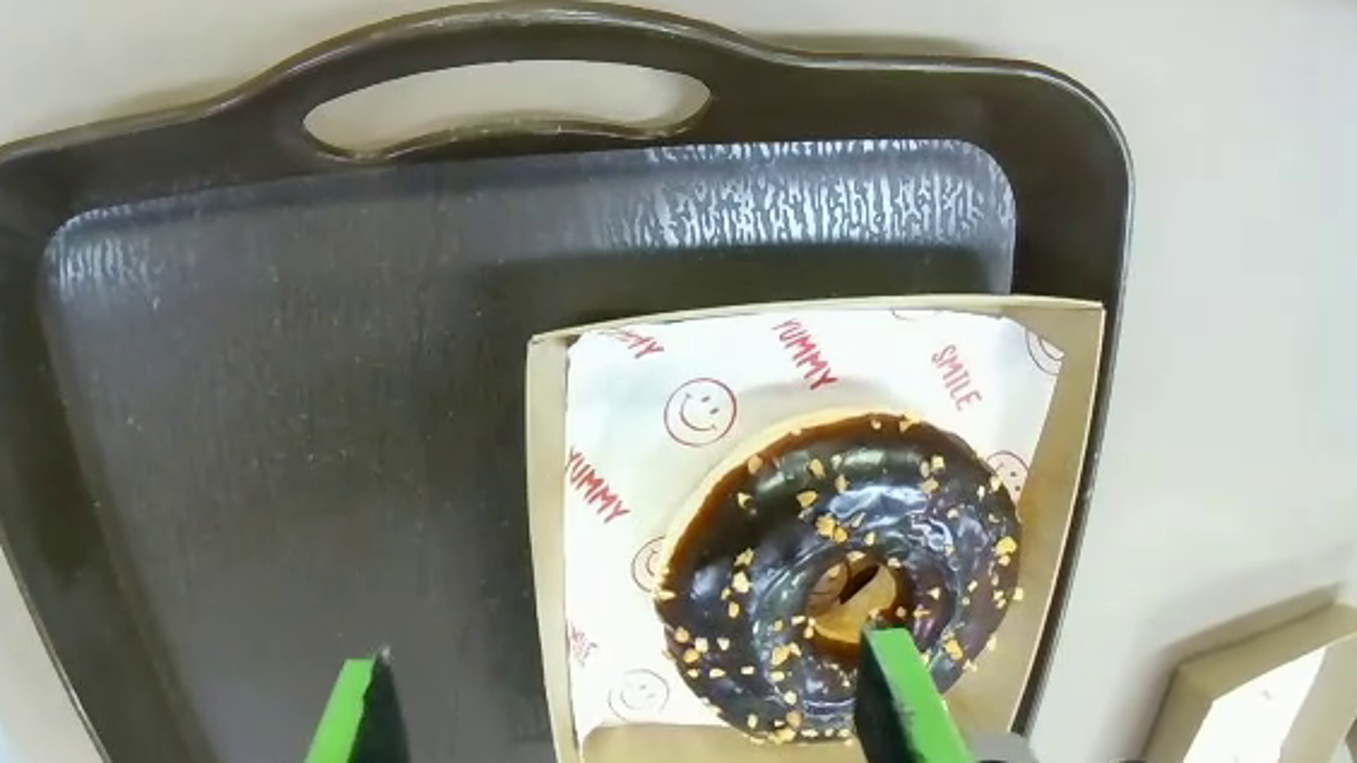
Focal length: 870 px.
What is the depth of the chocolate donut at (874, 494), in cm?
21.1
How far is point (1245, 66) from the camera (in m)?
0.208
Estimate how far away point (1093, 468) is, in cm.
20.9
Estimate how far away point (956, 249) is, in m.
0.212
